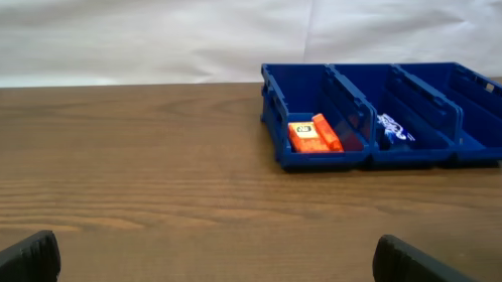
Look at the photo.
Projected onto the approach axis, the distance from the fingertips to the orange box at (307, 142) comes to 28 centimeters.
Compared with the fingertips, the orange box at (307, 142) sits off to the side by 10 centimeters to the right.
